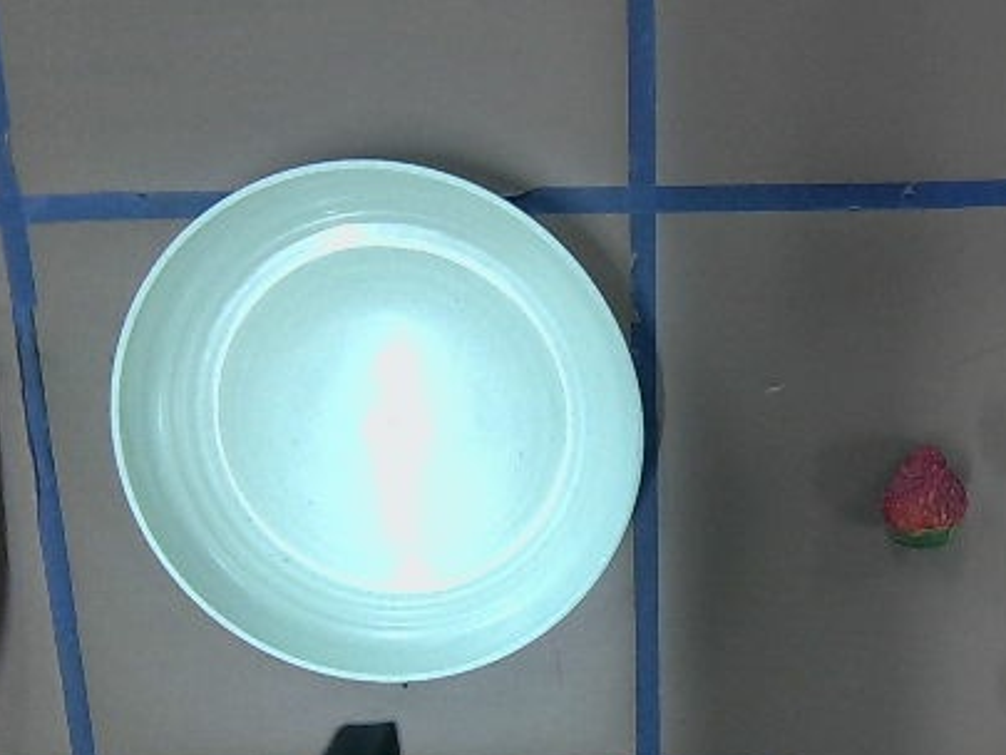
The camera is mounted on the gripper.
Q: Which item needs only a narrow doorway for the arm to carry it through, the mint-green plate located at <378, 396> or the strawberry located at <925, 497>?
A: the strawberry
Q: Which would be harder to squeeze onto a nearly full shelf, the mint-green plate located at <378, 396> or the strawberry located at <925, 497>?
A: the mint-green plate
